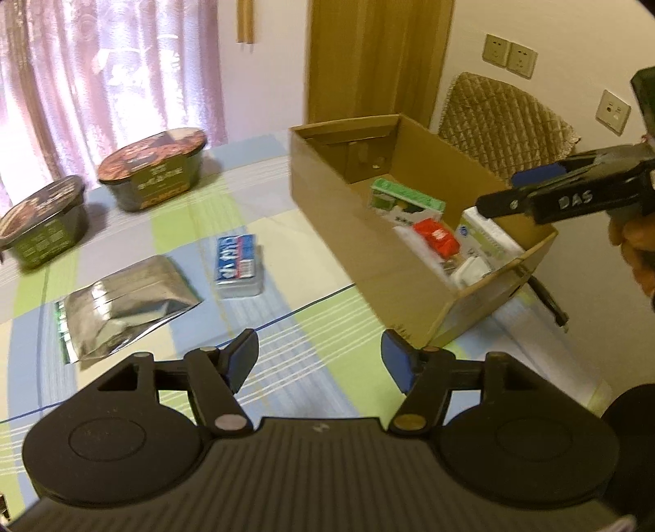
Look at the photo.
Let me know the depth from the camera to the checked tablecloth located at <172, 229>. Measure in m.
Roughly 0.438 m.
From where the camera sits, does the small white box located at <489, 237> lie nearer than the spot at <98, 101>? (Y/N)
Y
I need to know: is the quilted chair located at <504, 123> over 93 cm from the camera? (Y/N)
N
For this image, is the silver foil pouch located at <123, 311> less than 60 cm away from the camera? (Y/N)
Y
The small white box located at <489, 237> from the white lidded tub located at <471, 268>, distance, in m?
Straight line: 0.053 m.
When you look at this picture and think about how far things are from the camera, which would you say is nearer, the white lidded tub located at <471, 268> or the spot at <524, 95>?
The white lidded tub located at <471, 268> sits closer.
